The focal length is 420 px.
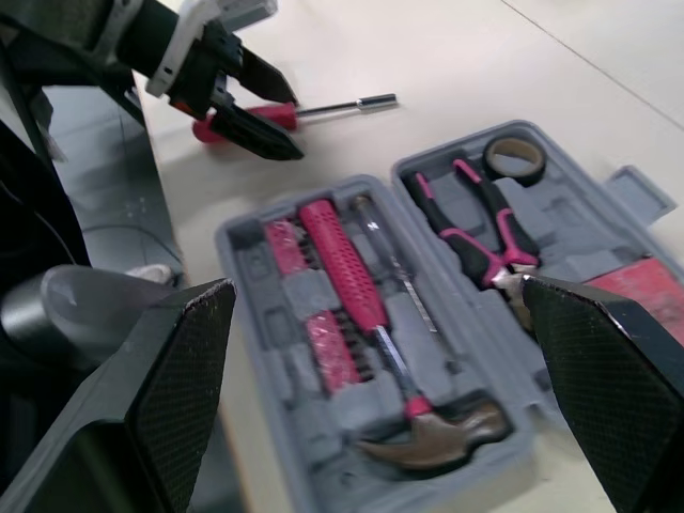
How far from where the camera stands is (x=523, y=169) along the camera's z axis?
298 millimetres

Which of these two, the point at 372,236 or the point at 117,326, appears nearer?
the point at 372,236

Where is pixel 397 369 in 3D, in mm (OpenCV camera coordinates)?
(30, 59, 227)

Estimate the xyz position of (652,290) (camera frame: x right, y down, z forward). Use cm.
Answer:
(17.2, 1.7, 22.8)

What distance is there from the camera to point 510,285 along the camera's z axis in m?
0.244

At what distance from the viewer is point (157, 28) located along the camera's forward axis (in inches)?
10.57

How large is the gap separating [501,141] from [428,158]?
0.059m

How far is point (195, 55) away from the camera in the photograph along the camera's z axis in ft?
0.910

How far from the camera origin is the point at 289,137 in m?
0.319

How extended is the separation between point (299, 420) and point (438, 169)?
7.78 inches

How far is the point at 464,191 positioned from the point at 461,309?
0.312 ft

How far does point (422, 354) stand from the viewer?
22.9 cm

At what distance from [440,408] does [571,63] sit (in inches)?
13.28

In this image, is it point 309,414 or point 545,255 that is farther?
point 545,255

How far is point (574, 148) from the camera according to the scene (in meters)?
0.314

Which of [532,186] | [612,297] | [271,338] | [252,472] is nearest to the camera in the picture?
[612,297]

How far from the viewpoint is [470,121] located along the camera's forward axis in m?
0.341

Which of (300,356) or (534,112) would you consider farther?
(534,112)

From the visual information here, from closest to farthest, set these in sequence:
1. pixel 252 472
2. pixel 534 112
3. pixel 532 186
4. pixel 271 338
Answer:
pixel 252 472
pixel 271 338
pixel 532 186
pixel 534 112

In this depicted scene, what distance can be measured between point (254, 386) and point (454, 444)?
0.112 meters

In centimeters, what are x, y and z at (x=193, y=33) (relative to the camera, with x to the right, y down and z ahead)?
(-9.6, -14.7, 26.8)

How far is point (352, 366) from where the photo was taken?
229mm
